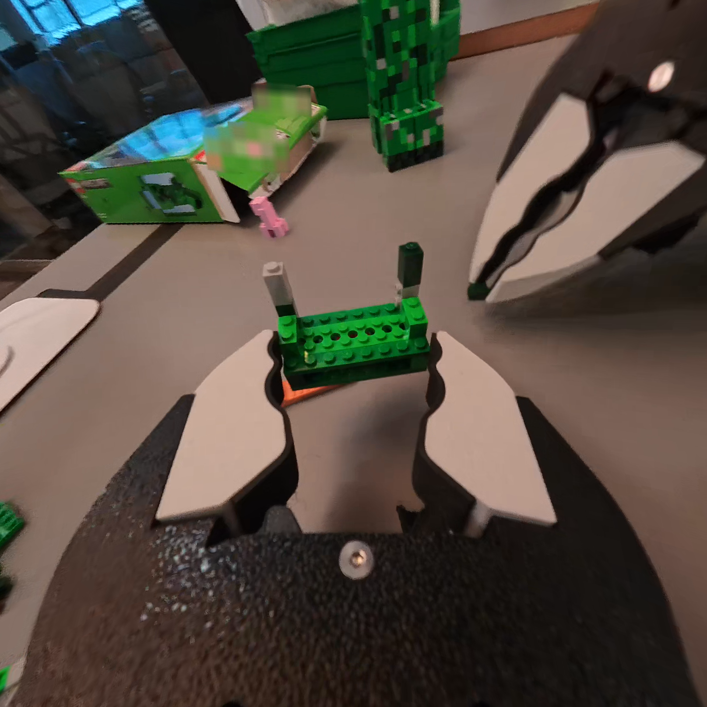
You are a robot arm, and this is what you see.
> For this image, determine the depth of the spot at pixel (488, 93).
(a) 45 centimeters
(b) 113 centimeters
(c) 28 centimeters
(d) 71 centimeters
(a)
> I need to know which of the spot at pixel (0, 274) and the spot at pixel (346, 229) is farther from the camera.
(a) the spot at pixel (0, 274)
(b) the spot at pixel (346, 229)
(a)
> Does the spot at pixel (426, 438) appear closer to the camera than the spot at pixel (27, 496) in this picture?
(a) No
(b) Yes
(b)
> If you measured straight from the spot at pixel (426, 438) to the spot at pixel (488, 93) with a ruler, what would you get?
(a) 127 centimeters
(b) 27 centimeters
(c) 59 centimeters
(c)
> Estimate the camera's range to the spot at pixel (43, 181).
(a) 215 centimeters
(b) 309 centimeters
(a)
